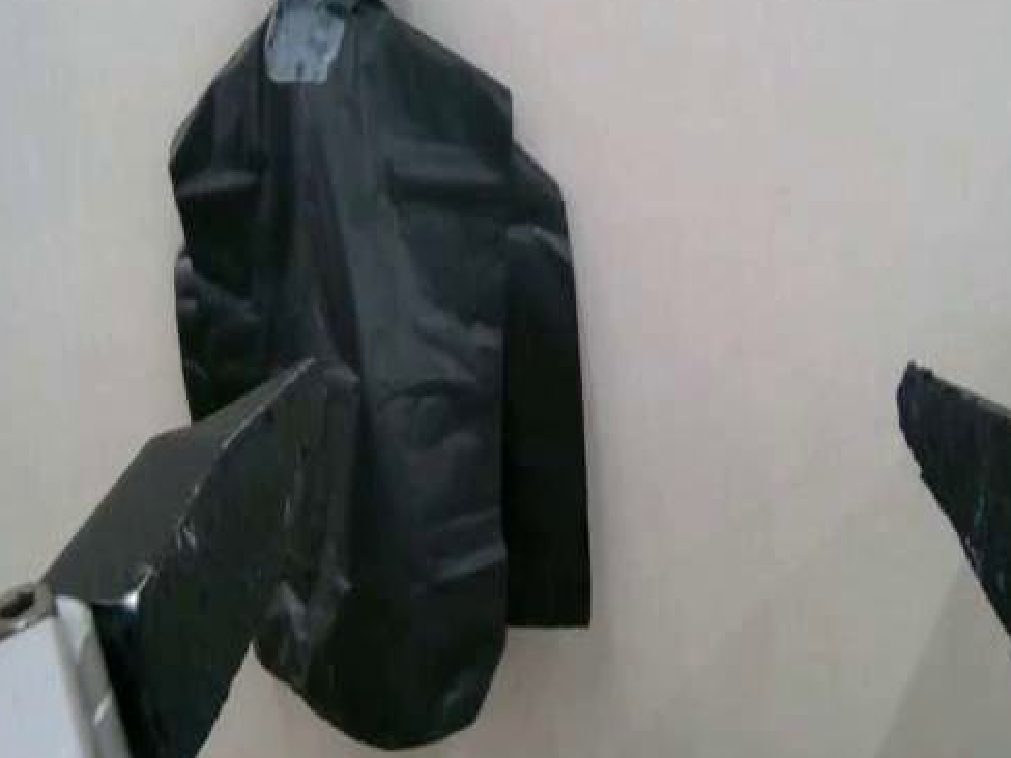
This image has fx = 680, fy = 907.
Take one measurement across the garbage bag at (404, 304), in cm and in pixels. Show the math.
Actual span ≈ 30.4 cm
Edges: (178, 333), (573, 284)
Span in the image = sqrt((573 - 178)^2 + (333 - 284)^2) = 398 px
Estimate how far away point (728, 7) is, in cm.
45.7
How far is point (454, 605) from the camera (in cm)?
45.6
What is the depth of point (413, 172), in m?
0.444
